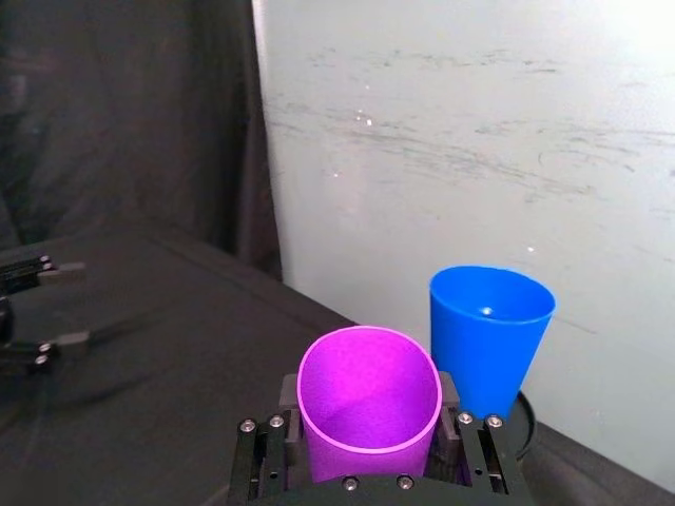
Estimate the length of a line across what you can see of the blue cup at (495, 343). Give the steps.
Actual span ≈ 5.3 cm
Opposite edges: (431, 316), (531, 359)
Span in pixels = √((531 - 431)² + (359 - 316)²) = 109 px
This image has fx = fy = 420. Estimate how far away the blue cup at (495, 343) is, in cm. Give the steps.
Depth = focal length × actual span / span in pixels = 420 × 5.3 / 109 = 20.4 cm
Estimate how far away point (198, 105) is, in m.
0.808
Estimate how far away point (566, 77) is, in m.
0.498
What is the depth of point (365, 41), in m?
0.694
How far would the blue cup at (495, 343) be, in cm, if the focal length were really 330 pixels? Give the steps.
Depth = focal length × actual span / span in pixels = 330 × 5.3 / 109 = 16.0 cm
